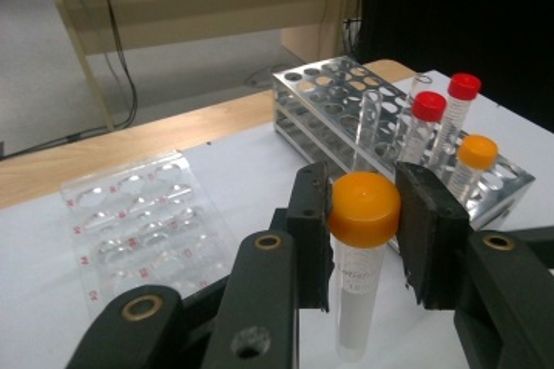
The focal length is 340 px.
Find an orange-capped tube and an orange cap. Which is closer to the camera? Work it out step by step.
Orange-capped tube: at (364, 216), depth ≈ 8.6 cm
Orange cap: at (477, 150), depth ≈ 19.2 cm
Comparison: 8.6 < 19.2
Closer: orange-capped tube
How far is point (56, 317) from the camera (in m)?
0.225
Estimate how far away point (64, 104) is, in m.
1.585
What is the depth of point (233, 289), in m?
0.058
